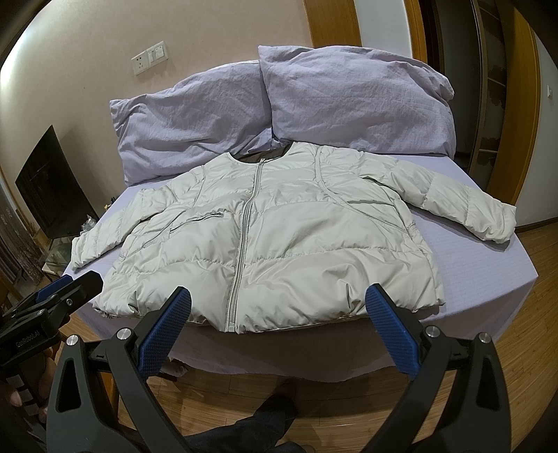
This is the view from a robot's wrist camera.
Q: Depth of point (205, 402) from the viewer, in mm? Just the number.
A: 681
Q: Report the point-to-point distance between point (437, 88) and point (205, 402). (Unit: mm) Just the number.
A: 1482
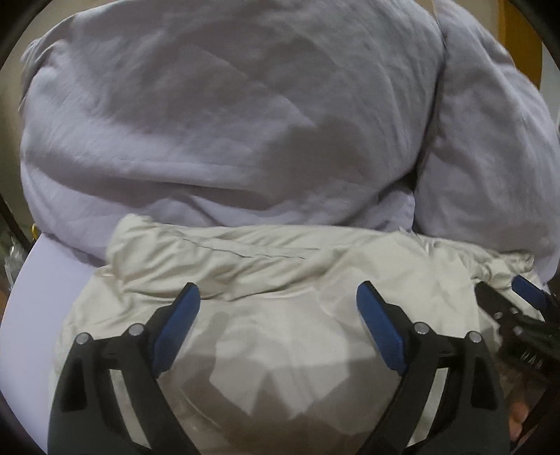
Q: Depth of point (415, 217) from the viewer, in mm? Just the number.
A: 218
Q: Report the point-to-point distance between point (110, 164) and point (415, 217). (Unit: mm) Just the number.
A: 312
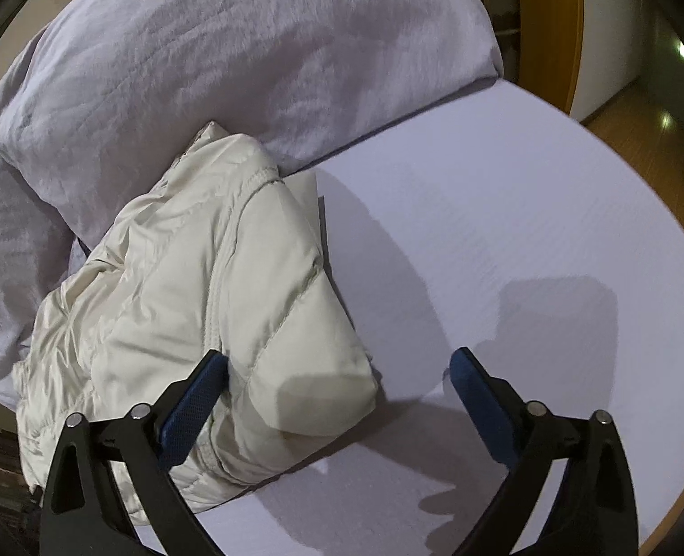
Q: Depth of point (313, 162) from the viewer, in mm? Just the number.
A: 224
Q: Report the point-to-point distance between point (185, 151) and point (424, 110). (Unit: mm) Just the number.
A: 212
